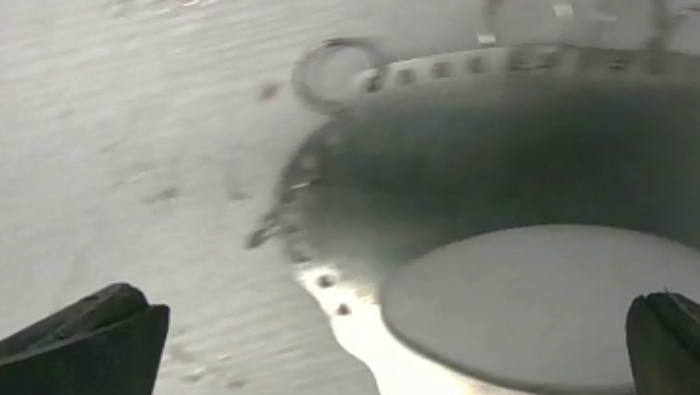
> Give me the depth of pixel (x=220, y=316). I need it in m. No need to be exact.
About 0.24 m.
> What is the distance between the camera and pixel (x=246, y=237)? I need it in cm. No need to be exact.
Close to 24 cm.
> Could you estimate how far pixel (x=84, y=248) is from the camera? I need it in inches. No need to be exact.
Looks like 10 in.
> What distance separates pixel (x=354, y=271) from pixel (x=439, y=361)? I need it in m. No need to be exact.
My estimate is 0.04 m.
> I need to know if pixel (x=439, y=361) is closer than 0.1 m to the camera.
no
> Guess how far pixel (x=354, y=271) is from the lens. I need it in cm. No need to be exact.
Depth: 24 cm.
